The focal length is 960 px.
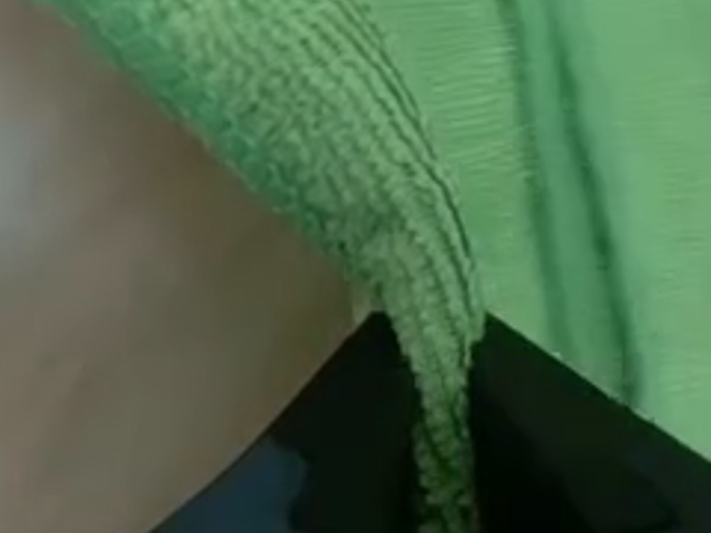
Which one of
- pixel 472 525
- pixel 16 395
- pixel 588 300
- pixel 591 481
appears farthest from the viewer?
pixel 588 300

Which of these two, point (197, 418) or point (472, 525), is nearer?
point (472, 525)

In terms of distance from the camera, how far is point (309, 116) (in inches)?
4.04

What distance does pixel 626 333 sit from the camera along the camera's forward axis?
0.529 feet

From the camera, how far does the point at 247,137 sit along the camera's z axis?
0.103m

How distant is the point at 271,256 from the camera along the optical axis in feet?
0.485

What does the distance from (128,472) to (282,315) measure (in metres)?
0.032

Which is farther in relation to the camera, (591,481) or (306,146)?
(306,146)

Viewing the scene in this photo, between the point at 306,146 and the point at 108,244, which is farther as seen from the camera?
the point at 108,244

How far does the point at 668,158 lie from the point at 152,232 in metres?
0.090

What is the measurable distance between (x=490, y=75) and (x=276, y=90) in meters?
0.062

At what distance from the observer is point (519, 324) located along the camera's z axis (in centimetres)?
15.4

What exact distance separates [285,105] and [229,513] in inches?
2.03

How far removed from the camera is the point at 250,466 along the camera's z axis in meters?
0.069

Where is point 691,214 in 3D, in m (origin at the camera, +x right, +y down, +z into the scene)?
(0.059, -0.009, 0.169)

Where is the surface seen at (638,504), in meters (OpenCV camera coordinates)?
(0.018, 0.015, 0.064)

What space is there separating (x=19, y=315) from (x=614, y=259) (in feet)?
0.309

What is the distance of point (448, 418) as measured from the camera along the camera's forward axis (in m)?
0.093

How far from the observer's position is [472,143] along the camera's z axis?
0.499ft

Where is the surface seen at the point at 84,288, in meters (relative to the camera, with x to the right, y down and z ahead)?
(-0.038, 0.003, 0.136)

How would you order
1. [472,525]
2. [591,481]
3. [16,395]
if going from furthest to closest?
[16,395] → [472,525] → [591,481]

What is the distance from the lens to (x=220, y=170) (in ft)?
0.473
